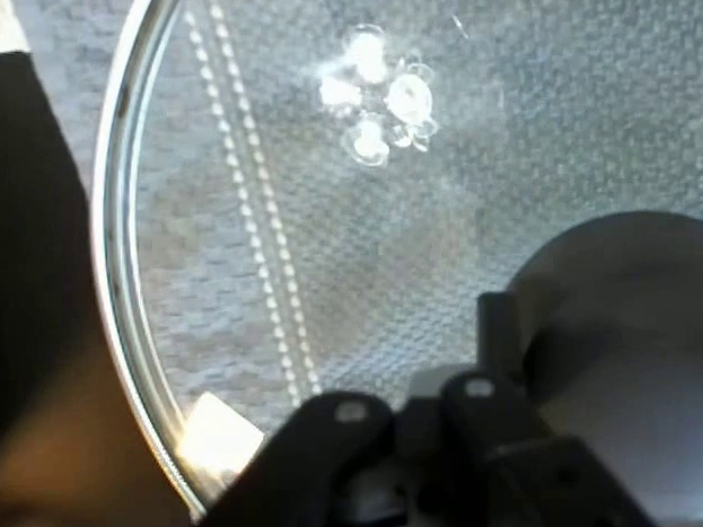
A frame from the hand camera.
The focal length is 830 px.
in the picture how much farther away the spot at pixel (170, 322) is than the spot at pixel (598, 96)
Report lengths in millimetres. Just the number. 73
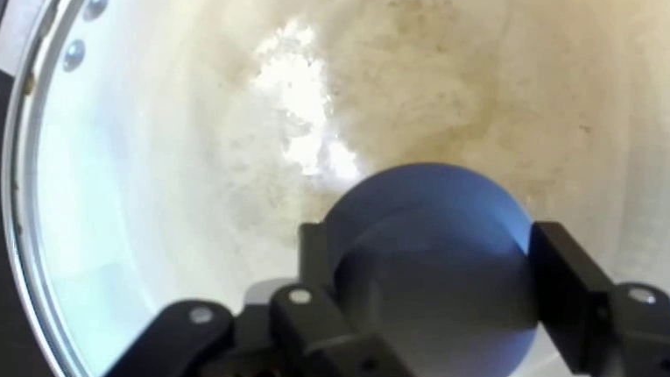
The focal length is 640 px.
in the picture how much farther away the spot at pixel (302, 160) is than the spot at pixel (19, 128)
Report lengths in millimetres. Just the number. 76
